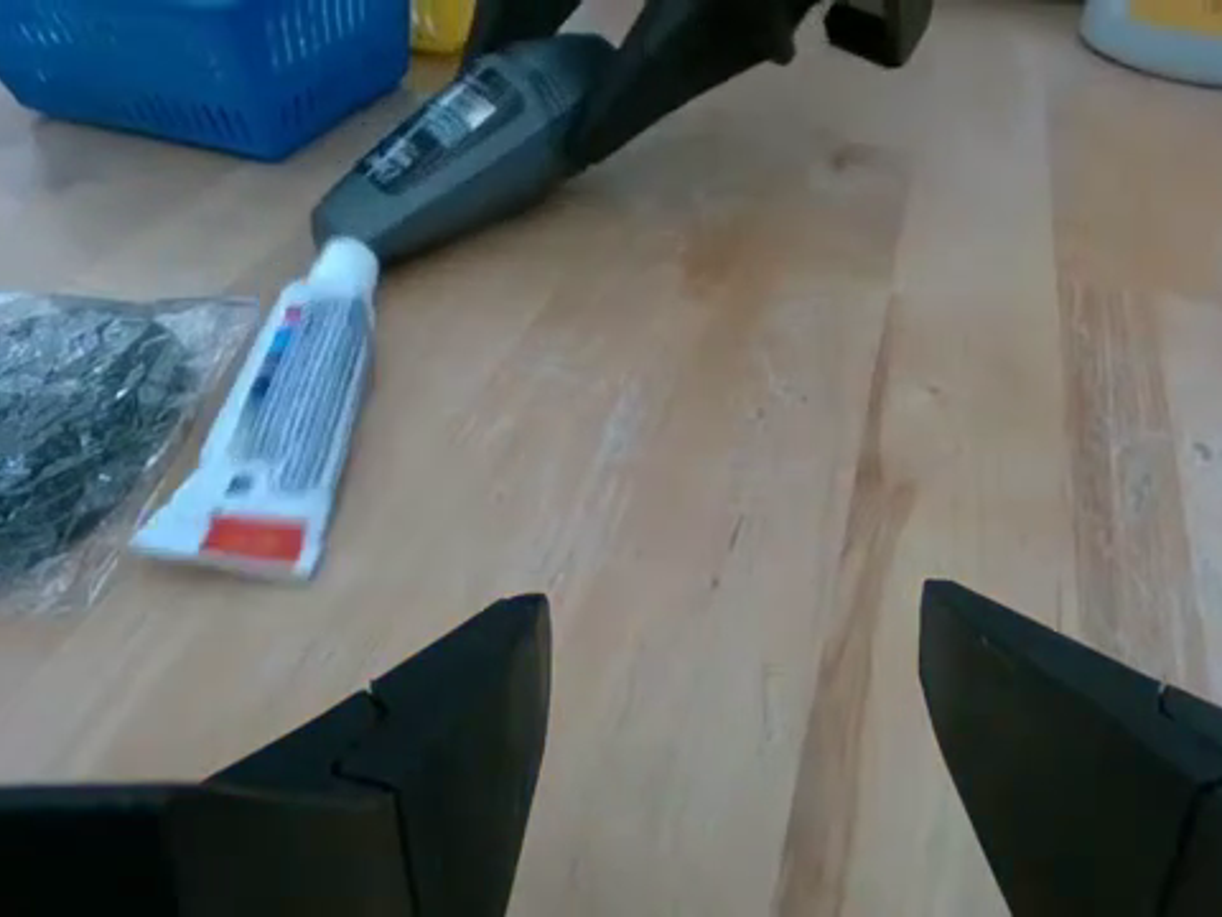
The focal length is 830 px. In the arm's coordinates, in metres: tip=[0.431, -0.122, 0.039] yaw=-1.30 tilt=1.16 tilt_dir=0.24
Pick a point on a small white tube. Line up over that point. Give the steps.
Small white tube: at (243, 520)
Where the gripper would land: (697, 789)
Offset right in the image ≈ -0.099 m
Offset up in the image ≈ 0.059 m
Image right, in the arm's axes = (cos(yaw), sin(yaw)) = (cos(-1.30), sin(-1.30)) = (0.267, -0.964)
Image up, in the arm's axes = (-sin(yaw), cos(yaw)) = (0.964, 0.267)
Move = offset right · image right + offset up · image up = -0.099 · (0.267, -0.964) + 0.059 · (0.964, 0.267) = (0.030, 0.111) m
Target = tip + move = (0.431, -0.122) + (0.030, 0.111) = (0.461, -0.011) m
Length of the move = √(0.030² + 0.111²) = 0.115 m
Lined up already (within 0.02 m)? 0.115 ≥ 0.02, so no
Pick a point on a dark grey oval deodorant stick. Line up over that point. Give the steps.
Dark grey oval deodorant stick: at (469, 161)
Where the gripper would land: (697, 789)
Offset right in the image ≈ -0.064 m
Offset up in the image ≈ 0.176 m
Image right, in the arm's axes = (cos(yaw), sin(yaw)) = (cos(-1.30), sin(-1.30)) = (0.267, -0.964)
Image up, in the arm's axes = (-sin(yaw), cos(yaw)) = (0.964, 0.267)
Move = offset right · image right + offset up · image up = -0.064 · (0.267, -0.964) + 0.176 · (0.964, 0.267) = (0.153, 0.109) m
Target = tip + move = (0.431, -0.122) + (0.153, 0.109) = (0.584, -0.013) m
Length of the move = √(0.153² + 0.109²) = 0.188 m
Lined up already (within 0.02 m)? 0.188 ≥ 0.02, so no
